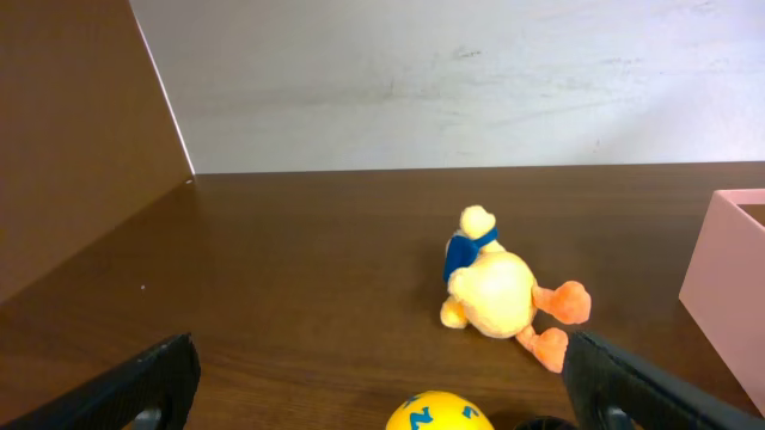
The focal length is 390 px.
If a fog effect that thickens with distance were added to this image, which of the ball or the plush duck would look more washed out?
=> the plush duck
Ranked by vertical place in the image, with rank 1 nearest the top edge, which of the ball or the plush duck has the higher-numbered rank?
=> the ball
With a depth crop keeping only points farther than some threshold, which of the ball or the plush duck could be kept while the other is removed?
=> the plush duck
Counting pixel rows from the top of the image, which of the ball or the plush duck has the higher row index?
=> the ball
